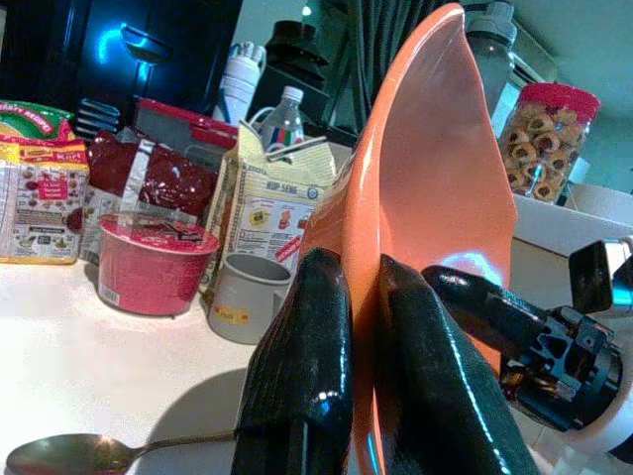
quick check: the red cup at (153,259) or point (154,161) closer to cam?
a. point (154,161) b. the red cup at (153,259)
b.

distance camera point (196,434)
a. 53 centimetres b. 16 centimetres c. 29 centimetres
c.

depth from camera for point (617,381)
a. 19 centimetres b. 12 centimetres
a.

Camera-to-point (55,357) range?
a. 32 centimetres b. 19 centimetres c. 11 centimetres
a.

Could you work out the distance between point (196,434) and the red cup at (153,259)?
a. 4 centimetres b. 9 centimetres c. 19 centimetres
c.

How far from the camera would you say point (287,47) is?
a. 97 centimetres b. 50 centimetres
a.

depth from camera for point (138,178)
a. 48 centimetres b. 86 centimetres
a.

Report the depth value at point (252,289).
a. 68 centimetres b. 42 centimetres
b.

